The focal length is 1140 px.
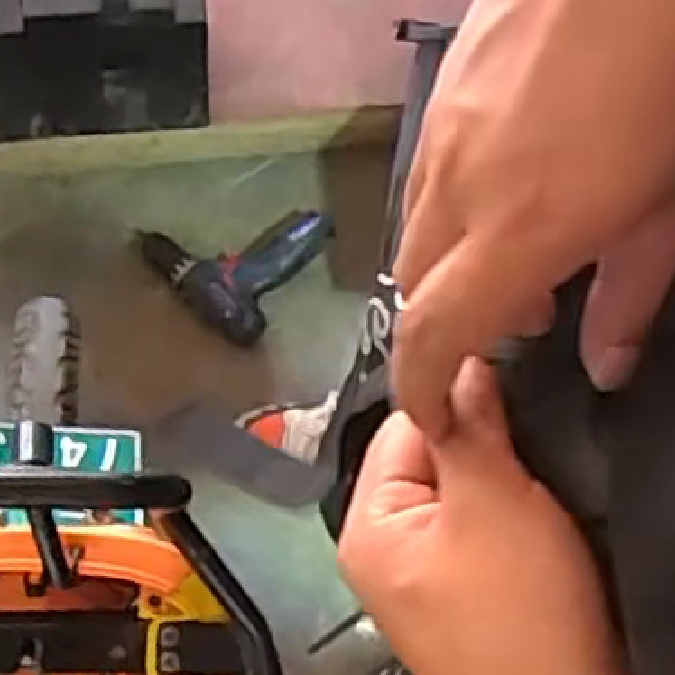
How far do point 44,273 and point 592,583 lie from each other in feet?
3.981

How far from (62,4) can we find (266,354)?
0.478m

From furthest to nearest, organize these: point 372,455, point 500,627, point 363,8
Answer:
1. point 363,8
2. point 372,455
3. point 500,627

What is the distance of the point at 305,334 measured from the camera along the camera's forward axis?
1392 mm

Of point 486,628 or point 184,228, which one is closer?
point 486,628

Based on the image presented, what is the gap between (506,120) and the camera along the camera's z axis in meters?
0.275

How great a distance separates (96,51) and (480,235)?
0.968 m

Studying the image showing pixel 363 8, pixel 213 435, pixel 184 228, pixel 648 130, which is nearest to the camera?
pixel 648 130

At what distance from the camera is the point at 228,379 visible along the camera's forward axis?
1390mm

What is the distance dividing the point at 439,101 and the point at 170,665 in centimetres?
52.5

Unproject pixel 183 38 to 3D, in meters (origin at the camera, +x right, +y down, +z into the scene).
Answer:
(-0.156, -0.301, 1.152)

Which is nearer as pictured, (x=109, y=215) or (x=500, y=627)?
(x=500, y=627)

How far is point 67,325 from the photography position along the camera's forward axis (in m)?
1.051

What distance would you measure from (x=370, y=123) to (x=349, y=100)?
47 mm

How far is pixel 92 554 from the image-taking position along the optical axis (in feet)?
2.416

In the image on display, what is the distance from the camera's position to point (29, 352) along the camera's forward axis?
1.022m

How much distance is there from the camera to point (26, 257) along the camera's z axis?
1.420 metres

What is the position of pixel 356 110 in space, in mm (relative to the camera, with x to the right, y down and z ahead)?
(23, -277, 1408)

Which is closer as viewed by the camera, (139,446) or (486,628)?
(486,628)

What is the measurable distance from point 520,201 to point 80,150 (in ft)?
4.059

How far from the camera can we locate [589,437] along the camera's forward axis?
1.072 ft

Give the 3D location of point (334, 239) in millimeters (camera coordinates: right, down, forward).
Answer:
(-4, -121, 1415)

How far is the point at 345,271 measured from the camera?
1.433 m
